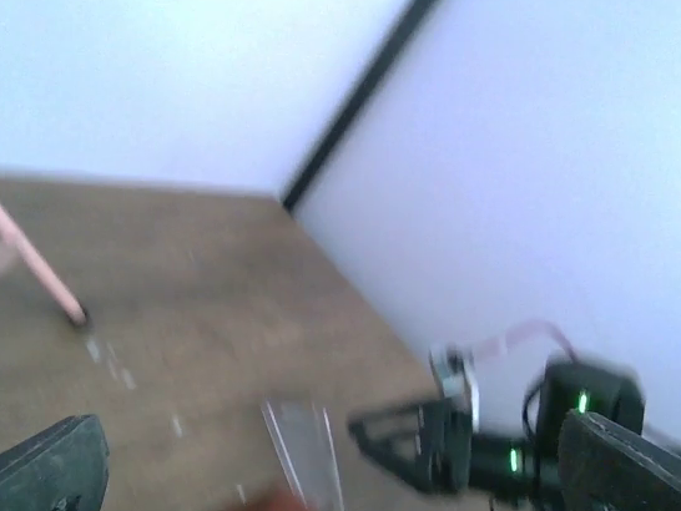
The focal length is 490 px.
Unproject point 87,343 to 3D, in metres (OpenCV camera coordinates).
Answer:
(-0.251, 0.087, 0.474)

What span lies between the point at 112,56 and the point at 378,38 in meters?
0.451

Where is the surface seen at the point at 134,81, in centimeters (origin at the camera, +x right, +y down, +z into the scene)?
(-26.1, -22.0, 61.1)

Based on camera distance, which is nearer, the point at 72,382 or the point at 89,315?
the point at 72,382

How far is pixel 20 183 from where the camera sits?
596 mm

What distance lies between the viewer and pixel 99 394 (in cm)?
44.0

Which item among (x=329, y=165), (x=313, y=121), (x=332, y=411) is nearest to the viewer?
(x=332, y=411)

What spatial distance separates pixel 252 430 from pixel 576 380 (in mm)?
319

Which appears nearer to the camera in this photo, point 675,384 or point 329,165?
point 675,384

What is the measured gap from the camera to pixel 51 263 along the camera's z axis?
52.6 centimetres

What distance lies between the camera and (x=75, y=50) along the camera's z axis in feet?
1.770

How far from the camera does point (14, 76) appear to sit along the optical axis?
517mm

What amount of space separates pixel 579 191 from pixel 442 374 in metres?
0.432

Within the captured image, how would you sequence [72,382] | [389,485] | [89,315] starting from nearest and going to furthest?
1. [72,382]
2. [89,315]
3. [389,485]

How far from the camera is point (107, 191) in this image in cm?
68.7

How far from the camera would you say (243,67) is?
706 mm

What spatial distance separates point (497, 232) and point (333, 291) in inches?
11.29

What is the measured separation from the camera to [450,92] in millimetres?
844

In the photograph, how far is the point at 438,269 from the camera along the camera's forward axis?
862mm

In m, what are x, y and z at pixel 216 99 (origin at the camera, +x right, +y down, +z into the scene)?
(-0.182, -0.229, 0.715)

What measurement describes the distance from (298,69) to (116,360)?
52.2 centimetres

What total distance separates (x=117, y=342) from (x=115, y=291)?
7.6 cm

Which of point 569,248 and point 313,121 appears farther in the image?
point 313,121
